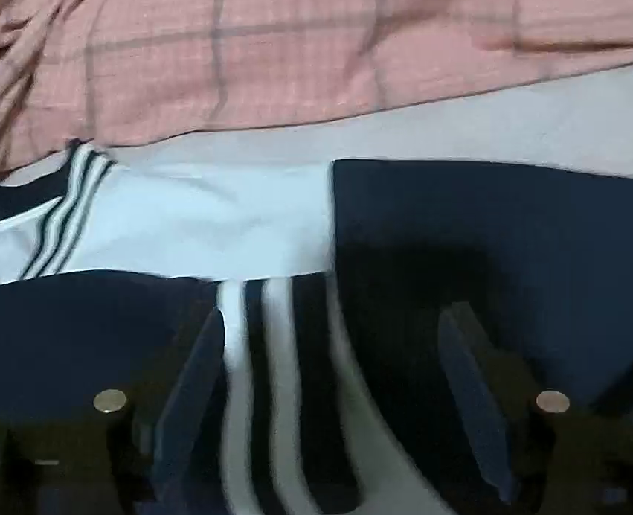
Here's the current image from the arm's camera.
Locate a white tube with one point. not in view
